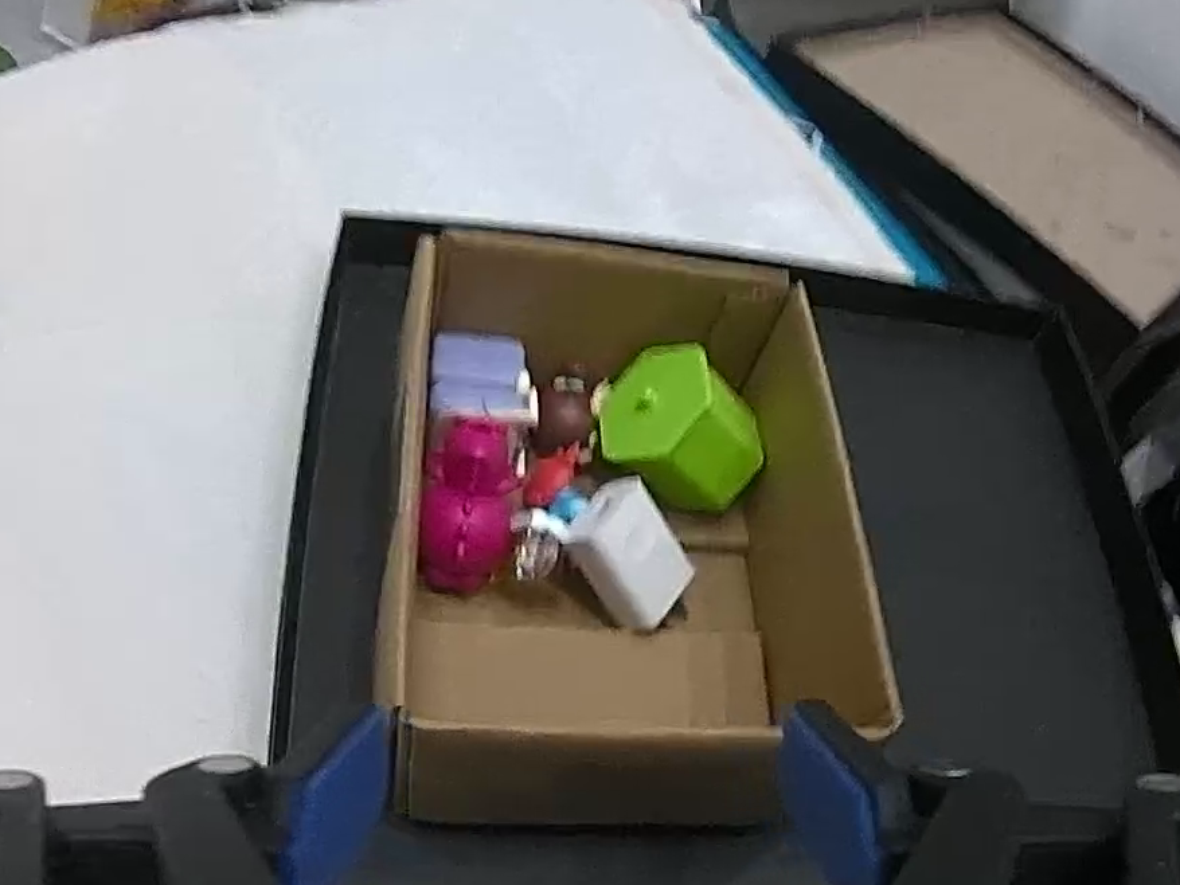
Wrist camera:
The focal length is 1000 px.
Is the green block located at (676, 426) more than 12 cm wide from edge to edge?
no

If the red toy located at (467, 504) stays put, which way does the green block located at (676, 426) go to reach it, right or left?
left

